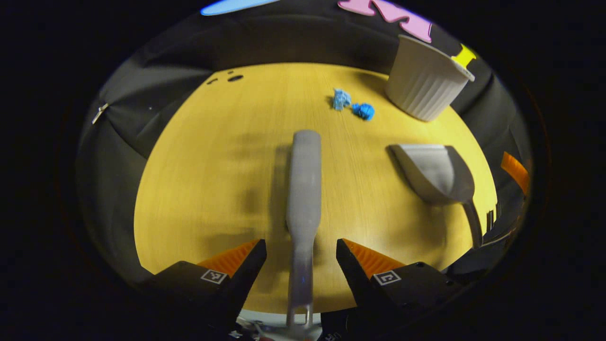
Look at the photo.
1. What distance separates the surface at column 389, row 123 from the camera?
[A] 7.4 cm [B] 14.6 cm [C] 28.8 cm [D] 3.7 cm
[C]
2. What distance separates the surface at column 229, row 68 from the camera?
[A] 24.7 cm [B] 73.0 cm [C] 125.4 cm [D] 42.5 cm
[D]
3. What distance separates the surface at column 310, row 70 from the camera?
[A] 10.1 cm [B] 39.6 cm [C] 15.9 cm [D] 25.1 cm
[B]
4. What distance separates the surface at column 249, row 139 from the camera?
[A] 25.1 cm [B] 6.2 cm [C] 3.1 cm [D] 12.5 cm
[A]
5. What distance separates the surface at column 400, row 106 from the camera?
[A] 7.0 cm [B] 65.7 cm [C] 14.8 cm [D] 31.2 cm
[D]
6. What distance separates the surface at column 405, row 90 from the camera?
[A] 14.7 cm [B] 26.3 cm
[B]
